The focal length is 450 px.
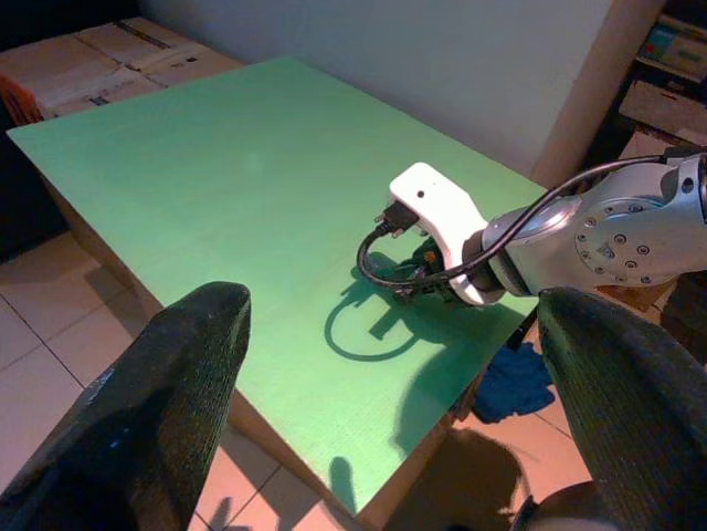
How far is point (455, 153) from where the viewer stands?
608mm

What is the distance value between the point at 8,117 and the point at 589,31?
0.929 meters

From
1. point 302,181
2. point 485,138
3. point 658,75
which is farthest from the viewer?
point 658,75

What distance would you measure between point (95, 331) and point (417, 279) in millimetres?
776

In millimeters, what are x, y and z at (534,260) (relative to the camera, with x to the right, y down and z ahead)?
(108, -6, 276)

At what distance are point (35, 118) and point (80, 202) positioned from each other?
42.3 centimetres

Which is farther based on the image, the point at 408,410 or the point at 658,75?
the point at 658,75

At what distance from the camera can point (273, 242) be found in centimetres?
43.6

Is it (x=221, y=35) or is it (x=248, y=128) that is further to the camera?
(x=221, y=35)

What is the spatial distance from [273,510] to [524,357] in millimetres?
541

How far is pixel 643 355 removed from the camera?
70 millimetres

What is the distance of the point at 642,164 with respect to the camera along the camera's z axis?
23.1 centimetres

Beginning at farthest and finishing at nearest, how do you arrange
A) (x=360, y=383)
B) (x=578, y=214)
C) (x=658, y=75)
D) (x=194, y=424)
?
(x=658, y=75) > (x=360, y=383) > (x=578, y=214) > (x=194, y=424)

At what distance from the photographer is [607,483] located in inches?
2.99

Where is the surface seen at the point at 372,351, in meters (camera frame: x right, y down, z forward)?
(0.011, 0.066, 0.369)

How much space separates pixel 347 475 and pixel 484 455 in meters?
0.590

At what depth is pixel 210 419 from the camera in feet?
0.261

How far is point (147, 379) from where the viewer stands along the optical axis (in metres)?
0.062

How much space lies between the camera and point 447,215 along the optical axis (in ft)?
1.011

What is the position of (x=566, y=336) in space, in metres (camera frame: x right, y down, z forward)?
(0.042, 0.013, 0.090)

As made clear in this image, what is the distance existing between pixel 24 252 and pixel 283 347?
865 millimetres

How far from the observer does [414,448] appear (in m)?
0.320

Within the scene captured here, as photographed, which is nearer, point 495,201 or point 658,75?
point 495,201
